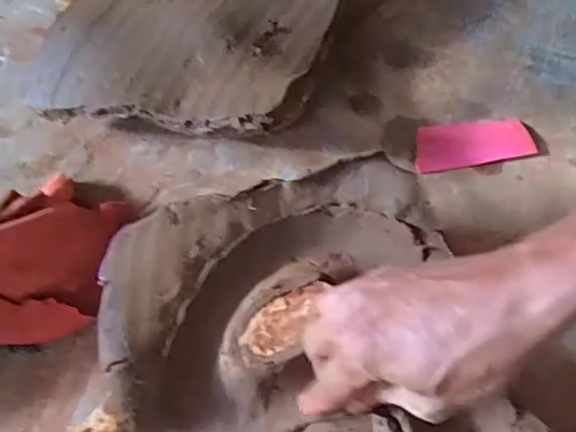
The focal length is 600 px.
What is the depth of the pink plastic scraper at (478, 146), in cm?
56.0
